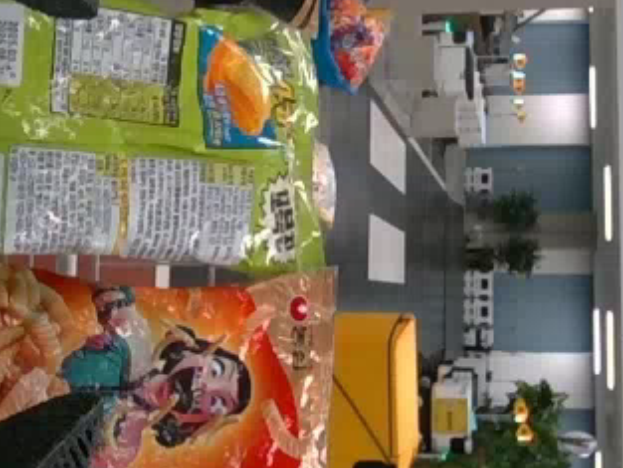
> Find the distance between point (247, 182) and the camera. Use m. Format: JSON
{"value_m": 0.455}
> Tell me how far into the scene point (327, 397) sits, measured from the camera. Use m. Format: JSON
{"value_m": 0.476}
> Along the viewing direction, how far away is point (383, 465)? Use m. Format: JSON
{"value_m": 3.423}
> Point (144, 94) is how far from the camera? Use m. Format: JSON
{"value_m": 0.420}
